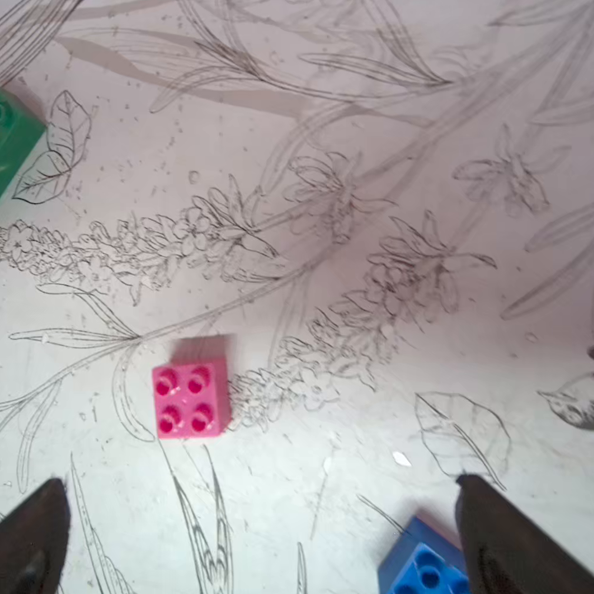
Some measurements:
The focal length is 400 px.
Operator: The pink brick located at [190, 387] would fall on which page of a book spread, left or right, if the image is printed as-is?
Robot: left
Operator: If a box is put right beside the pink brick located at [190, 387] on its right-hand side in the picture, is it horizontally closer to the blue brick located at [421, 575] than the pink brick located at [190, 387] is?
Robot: yes
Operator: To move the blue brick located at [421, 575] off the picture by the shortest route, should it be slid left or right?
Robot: right
